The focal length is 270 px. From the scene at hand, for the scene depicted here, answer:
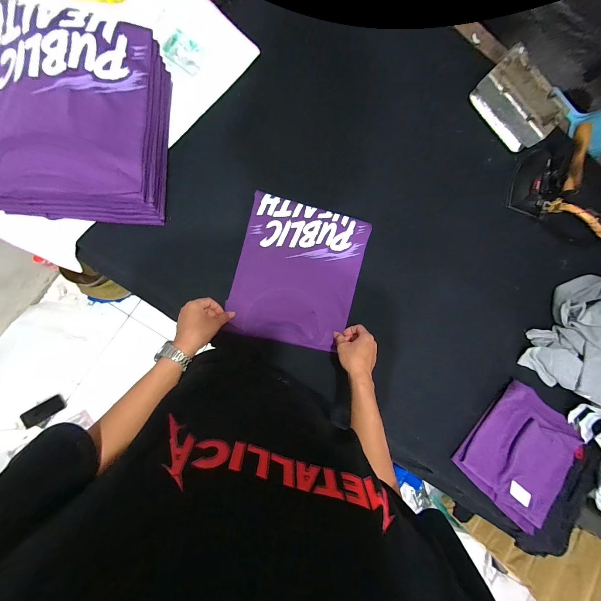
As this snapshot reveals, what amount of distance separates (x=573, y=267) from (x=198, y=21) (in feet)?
3.64

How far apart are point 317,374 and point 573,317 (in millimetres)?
673

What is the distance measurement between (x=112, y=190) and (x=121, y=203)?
2.3 cm

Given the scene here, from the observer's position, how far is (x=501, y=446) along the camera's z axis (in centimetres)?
66.7

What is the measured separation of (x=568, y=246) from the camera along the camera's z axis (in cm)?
72.1

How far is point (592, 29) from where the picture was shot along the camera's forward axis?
0.89 meters

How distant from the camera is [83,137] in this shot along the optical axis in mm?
444

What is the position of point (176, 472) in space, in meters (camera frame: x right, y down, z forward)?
(-0.092, 0.127, 0.198)

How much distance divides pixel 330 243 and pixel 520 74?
0.66 meters

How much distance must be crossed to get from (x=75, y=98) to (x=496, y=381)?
3.514 feet

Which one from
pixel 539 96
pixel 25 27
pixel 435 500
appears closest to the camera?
pixel 25 27

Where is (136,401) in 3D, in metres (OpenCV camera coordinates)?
(-0.251, 0.154, 0.407)

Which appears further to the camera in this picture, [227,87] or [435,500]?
[435,500]

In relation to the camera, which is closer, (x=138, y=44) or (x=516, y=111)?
(x=138, y=44)

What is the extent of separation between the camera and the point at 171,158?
1.881 feet

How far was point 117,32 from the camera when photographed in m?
0.46

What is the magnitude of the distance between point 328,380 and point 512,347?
1.687 ft

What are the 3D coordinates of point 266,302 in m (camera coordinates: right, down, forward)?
(-0.079, 0.005, 0.613)

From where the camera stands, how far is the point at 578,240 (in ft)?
2.33

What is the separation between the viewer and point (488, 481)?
0.65m

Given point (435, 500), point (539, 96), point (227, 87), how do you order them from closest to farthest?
point (227, 87)
point (539, 96)
point (435, 500)

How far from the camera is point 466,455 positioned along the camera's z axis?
66.4cm

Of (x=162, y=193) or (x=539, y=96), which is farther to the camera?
(x=539, y=96)
